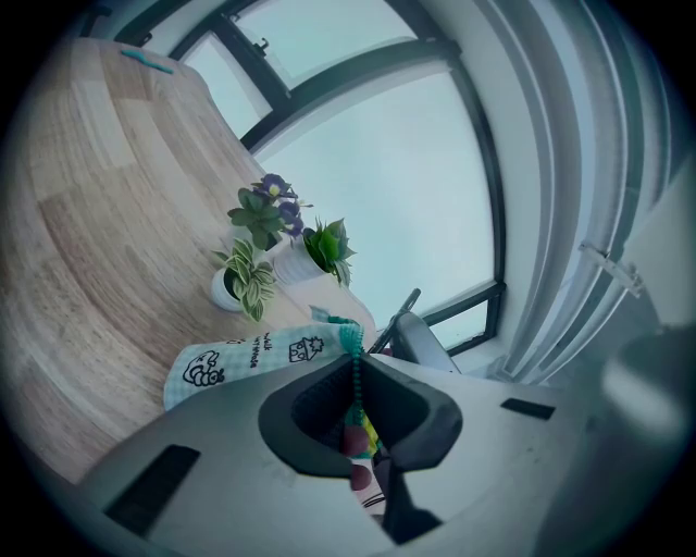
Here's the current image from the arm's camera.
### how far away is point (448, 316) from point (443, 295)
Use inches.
8.0in

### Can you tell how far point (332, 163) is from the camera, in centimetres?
72.2cm

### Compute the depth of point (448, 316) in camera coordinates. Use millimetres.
1282mm

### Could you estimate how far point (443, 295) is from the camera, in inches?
49.5in

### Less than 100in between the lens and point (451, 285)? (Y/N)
Y

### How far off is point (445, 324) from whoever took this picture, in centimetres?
142.5cm

